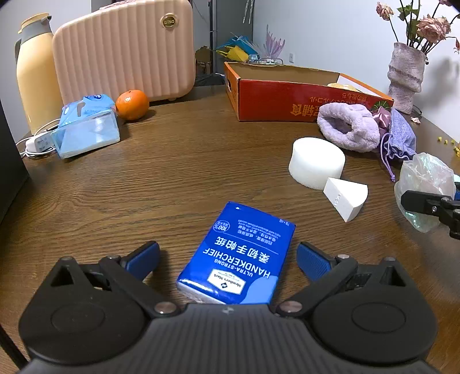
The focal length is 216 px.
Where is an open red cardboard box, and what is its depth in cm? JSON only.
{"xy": [276, 98], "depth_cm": 30.4}
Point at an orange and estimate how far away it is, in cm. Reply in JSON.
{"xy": [132, 104], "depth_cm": 32.2}
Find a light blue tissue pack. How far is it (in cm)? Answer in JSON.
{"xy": [87, 129], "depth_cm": 24.9}
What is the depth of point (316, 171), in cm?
19.6
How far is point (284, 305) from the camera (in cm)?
6.1
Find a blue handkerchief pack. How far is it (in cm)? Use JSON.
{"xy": [241, 253], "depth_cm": 12.4}
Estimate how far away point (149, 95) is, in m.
0.39
